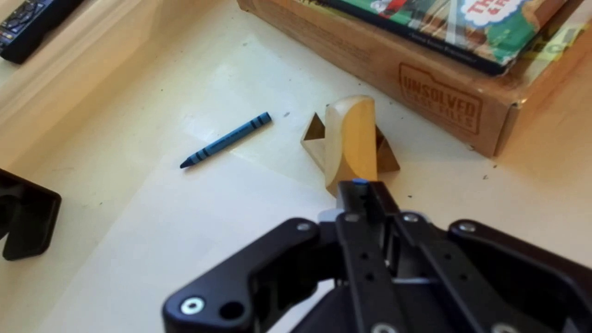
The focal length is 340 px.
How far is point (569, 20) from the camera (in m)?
0.176
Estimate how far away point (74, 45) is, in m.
0.325
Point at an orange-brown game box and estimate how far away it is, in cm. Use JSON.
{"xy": [477, 104], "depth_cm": 18.1}
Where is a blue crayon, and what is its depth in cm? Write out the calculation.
Position in the image: (241, 132)
Edge pixels: (180, 167), (269, 116)
Span in pixels = sqrt((269 - 180)^2 + (167 - 116)^2) = 103 px
Physical span: about 8.4 cm
Distance from the camera = focal length * physical span / span in pixels = 340 * 8.4 / 103 = 27.7 cm
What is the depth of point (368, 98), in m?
0.203
